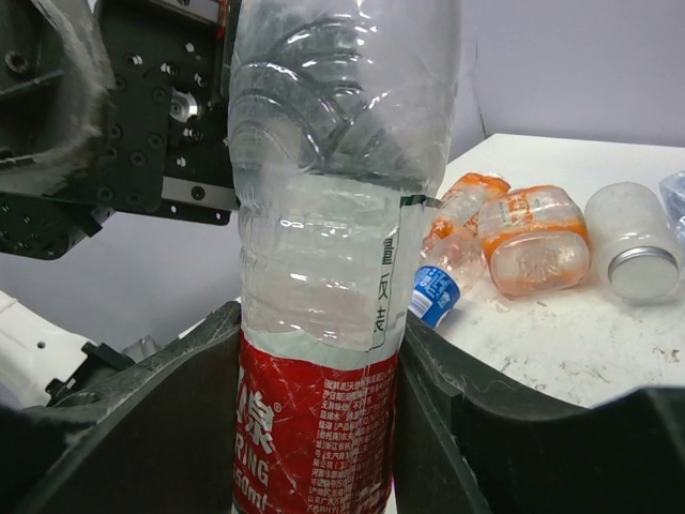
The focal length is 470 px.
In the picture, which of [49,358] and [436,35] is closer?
[436,35]

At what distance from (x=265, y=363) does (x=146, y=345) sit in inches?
27.07

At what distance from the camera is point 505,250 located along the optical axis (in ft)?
1.594

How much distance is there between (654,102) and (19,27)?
29.62 inches

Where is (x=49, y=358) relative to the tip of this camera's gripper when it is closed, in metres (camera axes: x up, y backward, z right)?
(-0.071, -0.247, -0.249)

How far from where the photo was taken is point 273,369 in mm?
99

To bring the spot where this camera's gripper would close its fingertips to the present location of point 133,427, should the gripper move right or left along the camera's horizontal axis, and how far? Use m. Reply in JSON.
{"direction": "left", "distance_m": 0.018}

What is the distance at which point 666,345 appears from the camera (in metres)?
0.400

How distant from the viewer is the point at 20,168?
13.1cm

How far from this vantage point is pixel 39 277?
63.8 cm

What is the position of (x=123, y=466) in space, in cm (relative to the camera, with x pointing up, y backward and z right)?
(-2.5, -5.4, -2.6)

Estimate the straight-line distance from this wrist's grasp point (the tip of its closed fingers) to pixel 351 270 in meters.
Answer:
0.057

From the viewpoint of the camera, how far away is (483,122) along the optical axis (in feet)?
3.101

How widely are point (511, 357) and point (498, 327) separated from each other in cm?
4.7

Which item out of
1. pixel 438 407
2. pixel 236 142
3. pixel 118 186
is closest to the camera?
pixel 438 407

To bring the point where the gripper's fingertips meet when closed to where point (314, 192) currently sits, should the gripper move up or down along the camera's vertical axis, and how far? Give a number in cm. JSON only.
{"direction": "up", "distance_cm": 3.1}

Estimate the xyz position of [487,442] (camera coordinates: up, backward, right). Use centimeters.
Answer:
(-2.2, -5.6, 1.7)

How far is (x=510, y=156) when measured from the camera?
81.4 cm

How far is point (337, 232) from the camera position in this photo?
9.4 cm

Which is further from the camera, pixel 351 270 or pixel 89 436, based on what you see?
pixel 351 270

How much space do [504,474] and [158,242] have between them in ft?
2.364

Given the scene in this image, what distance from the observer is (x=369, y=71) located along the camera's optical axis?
0.300ft

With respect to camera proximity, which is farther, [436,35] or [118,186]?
[118,186]

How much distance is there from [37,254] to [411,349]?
0.886ft

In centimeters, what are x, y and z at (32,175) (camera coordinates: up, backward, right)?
(2.4, -13.3, -9.2)

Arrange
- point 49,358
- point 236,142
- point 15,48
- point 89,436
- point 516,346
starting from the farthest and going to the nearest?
point 516,346 > point 49,358 > point 15,48 > point 236,142 > point 89,436

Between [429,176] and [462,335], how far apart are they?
423 millimetres
